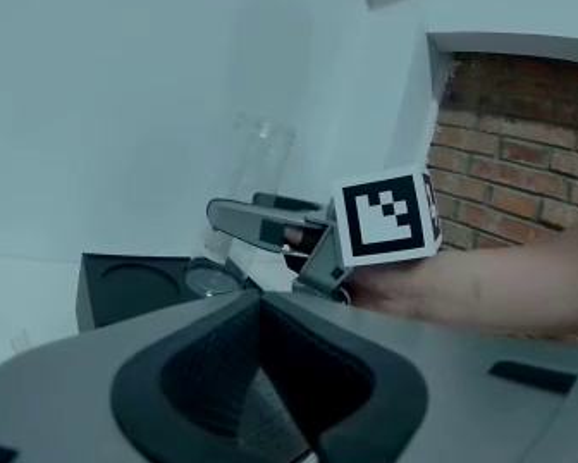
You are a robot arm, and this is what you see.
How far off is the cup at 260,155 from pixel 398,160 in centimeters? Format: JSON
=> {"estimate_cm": 42.0}
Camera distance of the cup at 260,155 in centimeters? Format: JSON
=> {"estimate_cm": 25.5}
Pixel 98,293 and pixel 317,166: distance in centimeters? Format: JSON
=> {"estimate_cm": 50.4}
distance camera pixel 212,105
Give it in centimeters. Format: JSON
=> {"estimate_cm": 36.7}
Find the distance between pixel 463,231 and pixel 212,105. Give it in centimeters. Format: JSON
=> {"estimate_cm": 62.7}
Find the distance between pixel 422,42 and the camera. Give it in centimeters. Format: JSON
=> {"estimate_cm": 47.9}
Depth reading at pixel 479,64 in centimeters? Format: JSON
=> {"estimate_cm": 52.1}
